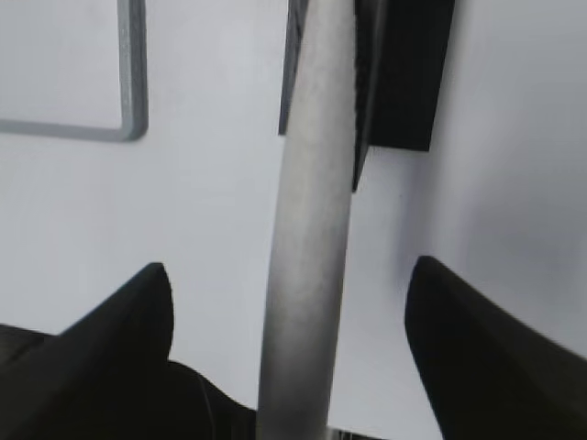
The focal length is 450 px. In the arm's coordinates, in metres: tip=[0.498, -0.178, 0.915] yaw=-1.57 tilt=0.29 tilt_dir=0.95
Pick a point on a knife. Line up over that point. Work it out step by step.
Knife: pixel (312, 183)
Going straight down, the gripper lands at: (291, 297)
Error right in the picture ≈ 0.007 m
Error up in the picture ≈ 0.034 m
Picture right, in the arm's axes = (cos(yaw), sin(yaw)) = (cos(-1.57), sin(-1.57)) = (0.001, -1.000)
Picture up, in the arm's axes = (-sin(yaw), cos(yaw)) = (1.000, 0.001)
Move = error right × picture right + error up × picture up = 0.007 × (0.001, -1.000) + 0.034 × (1.000, 0.001) = (0.034, -0.007) m
New position = tip + move = (0.498, -0.178) + (0.034, -0.007) = (0.532, -0.185) m
Distance to move = √(0.034² + (-0.007)²) = 0.035 m
Lined up before the move (within 0.02 m)? 0.035 ≥ 0.02, so no
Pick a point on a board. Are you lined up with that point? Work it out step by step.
Board: pixel (408, 82)
Going straight down, the gripper lands at: (291, 297)
Error right in the picture ≈ 0.031 m
Error up in the picture ≈ 0.056 m
Picture right, in the arm's axes = (cos(yaw), sin(yaw)) = (cos(-1.57), sin(-1.57)) = (0.001, -1.000)
Picture up, in the arm's axes = (-sin(yaw), cos(yaw)) = (1.000, 0.001)
Move = error right × picture right + error up × picture up = 0.031 × (0.001, -1.000) + 0.056 × (1.000, 0.001) = (0.056, -0.031) m
New position = tip + move = (0.498, -0.178) + (0.056, -0.031) = (0.554, -0.209) m
Distance to move = √(0.056² + (-0.031)²) = 0.064 m
Lined up (within 0.02 m)? 0.064 ≥ 0.02, so no
